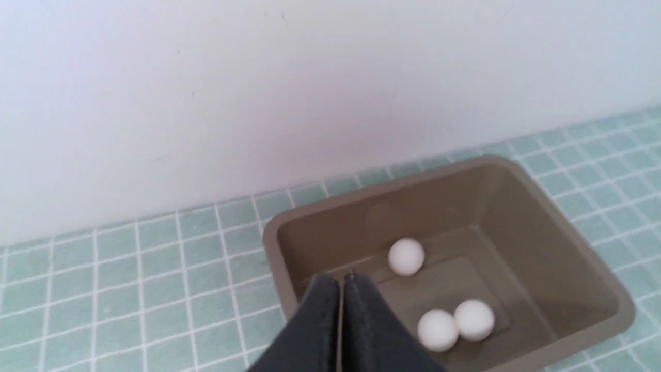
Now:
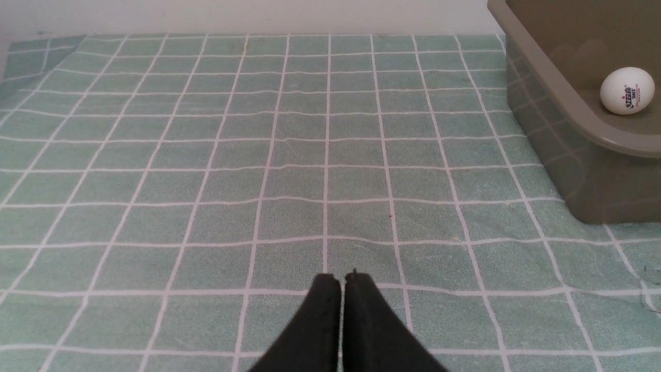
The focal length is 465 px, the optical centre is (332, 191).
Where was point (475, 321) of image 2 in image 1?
out of view
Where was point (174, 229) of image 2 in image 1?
out of view
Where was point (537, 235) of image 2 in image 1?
out of view
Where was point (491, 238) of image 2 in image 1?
out of view
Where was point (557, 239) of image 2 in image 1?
out of view
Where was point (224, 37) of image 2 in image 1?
[25, 250]
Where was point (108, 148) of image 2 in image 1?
out of view
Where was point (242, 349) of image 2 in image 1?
out of view
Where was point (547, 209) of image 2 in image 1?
out of view
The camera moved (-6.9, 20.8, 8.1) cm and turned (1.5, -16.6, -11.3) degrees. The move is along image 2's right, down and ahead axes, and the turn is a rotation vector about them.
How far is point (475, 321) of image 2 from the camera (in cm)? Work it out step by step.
Match in image 1: out of view, so can't triangulate
Depth by eye ≈ 26.1 cm
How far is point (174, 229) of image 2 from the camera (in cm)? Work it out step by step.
Match in image 1: out of view, so can't triangulate
Depth by eye ≈ 31.8 cm
